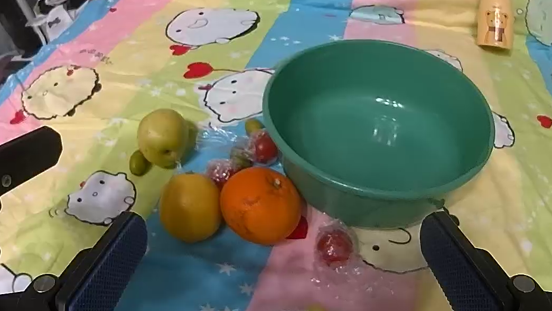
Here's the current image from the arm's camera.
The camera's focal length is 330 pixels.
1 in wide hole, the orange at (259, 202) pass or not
No.
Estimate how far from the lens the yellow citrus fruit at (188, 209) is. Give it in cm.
23.7 cm.
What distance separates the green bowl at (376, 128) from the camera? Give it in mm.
352 mm.
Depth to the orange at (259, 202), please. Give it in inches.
9.0 in.
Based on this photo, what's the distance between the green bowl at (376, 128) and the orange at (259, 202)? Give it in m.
0.179 m.
